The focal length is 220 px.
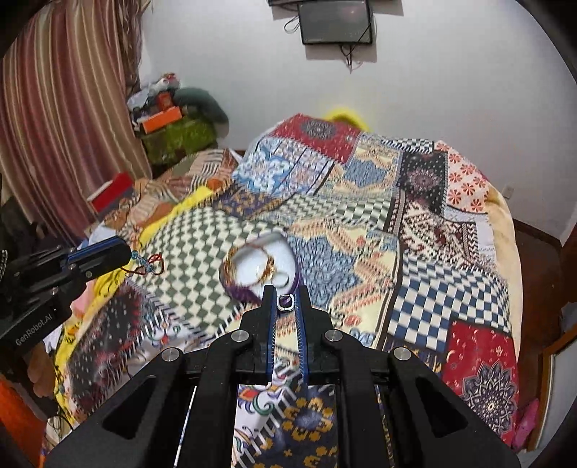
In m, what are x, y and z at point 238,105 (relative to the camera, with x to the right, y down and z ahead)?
(-0.319, -0.985, 1.420)

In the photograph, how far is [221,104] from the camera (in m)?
1.46

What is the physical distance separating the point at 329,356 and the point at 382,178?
22.07 inches

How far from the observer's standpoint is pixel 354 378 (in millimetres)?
56

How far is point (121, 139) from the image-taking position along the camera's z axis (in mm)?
1314

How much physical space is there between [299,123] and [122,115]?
1584mm

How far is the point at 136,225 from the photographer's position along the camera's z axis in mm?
720

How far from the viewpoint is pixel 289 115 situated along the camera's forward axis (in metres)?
1.34

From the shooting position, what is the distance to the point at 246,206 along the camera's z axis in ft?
1.39

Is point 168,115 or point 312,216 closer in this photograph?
point 312,216

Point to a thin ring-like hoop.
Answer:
(283, 279)

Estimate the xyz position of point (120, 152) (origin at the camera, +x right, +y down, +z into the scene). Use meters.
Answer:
(-1.296, -0.688, 1.351)

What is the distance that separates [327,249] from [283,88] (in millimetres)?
1336

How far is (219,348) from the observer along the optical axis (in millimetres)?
70

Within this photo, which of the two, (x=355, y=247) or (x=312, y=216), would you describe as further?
(x=312, y=216)

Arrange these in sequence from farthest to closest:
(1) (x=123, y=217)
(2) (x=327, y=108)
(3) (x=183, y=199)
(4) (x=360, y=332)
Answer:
1. (2) (x=327, y=108)
2. (3) (x=183, y=199)
3. (1) (x=123, y=217)
4. (4) (x=360, y=332)

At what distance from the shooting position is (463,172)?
43.9 centimetres

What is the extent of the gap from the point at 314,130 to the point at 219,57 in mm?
1240
